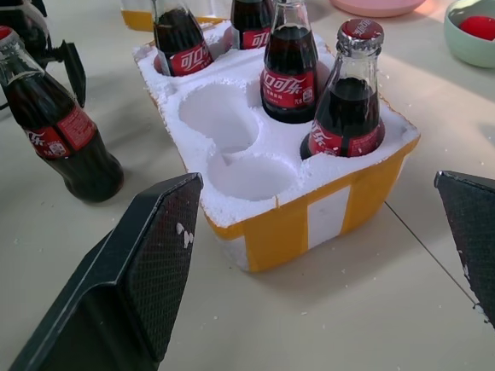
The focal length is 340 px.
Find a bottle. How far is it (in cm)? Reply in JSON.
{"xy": [63, 136], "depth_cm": 28.5}
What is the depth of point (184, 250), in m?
0.084
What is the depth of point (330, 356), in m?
0.254
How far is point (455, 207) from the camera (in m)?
0.092
